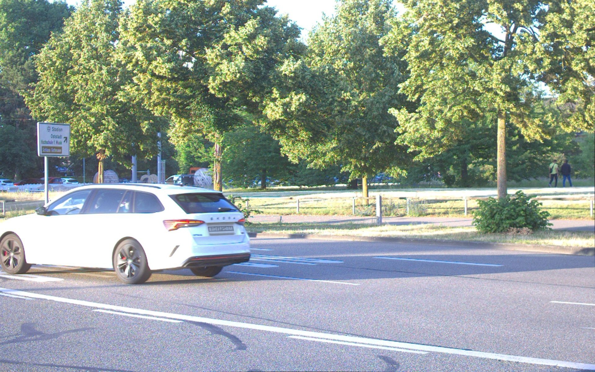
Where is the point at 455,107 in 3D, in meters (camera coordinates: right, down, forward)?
(3.98, -1.84, 26.38)

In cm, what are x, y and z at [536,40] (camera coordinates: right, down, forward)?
(572, -334, 2525)

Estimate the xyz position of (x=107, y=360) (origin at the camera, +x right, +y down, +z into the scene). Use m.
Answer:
(-1.57, 1.47, 8.85)

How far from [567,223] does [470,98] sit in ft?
19.1

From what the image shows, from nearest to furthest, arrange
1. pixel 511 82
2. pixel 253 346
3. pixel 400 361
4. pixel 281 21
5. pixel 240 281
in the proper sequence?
pixel 400 361
pixel 253 346
pixel 240 281
pixel 511 82
pixel 281 21

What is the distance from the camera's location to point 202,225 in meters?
14.4

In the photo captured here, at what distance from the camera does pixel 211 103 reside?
33.3 meters

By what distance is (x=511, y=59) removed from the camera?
2705cm

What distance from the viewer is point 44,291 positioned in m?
14.2

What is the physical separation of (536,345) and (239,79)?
22046 millimetres

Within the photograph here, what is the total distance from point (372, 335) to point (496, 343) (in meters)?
1.26

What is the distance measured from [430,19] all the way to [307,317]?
52.7 ft

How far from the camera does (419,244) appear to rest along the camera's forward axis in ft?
84.7

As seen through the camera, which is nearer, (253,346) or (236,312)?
(253,346)

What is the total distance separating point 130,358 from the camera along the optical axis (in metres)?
8.99

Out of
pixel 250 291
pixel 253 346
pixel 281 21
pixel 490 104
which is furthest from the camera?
pixel 281 21

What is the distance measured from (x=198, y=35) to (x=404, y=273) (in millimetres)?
16864

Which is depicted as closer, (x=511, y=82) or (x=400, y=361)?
(x=400, y=361)

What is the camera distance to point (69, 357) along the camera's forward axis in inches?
355

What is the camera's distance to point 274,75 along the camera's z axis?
3293cm

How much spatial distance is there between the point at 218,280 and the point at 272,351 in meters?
6.65

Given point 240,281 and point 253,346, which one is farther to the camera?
point 240,281

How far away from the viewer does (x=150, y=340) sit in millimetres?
10017
